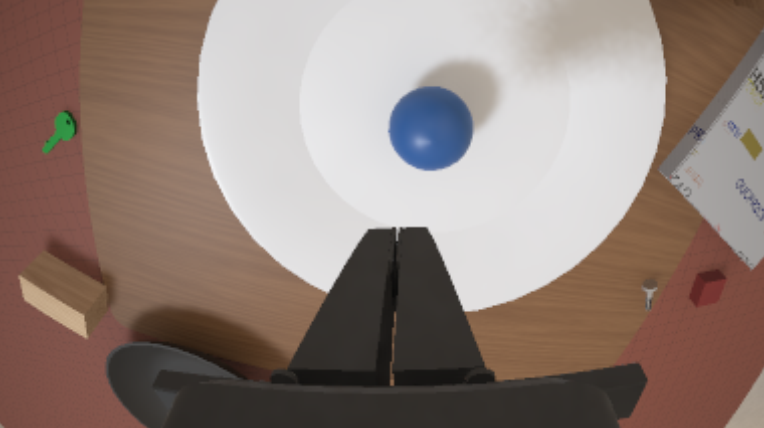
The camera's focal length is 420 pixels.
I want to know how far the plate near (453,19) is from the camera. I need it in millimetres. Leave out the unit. 192
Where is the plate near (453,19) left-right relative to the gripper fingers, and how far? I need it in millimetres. 22 right
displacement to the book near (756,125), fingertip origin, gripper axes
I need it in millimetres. 219 right / 14 up / 100 forward
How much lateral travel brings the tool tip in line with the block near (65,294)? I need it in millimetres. 269 left
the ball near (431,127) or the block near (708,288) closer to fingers ball
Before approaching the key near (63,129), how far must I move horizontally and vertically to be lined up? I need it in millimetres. 233 left / 22 up
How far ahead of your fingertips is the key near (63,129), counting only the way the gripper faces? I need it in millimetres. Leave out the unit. 100
